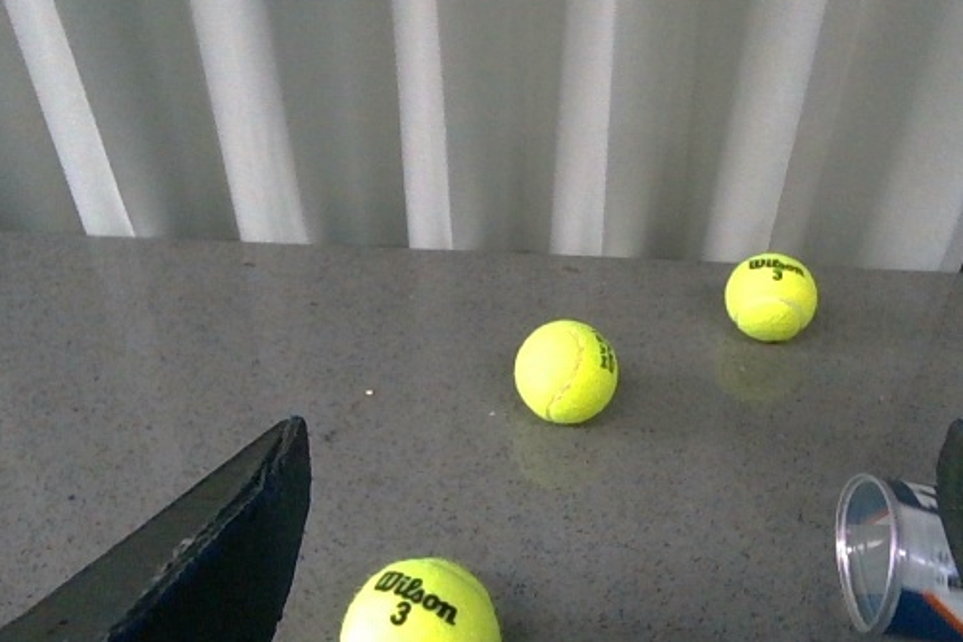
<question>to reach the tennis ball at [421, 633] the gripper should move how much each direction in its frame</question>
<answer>Left by 5.9 centimetres; down by 20.4 centimetres; forward by 12.0 centimetres</answer>
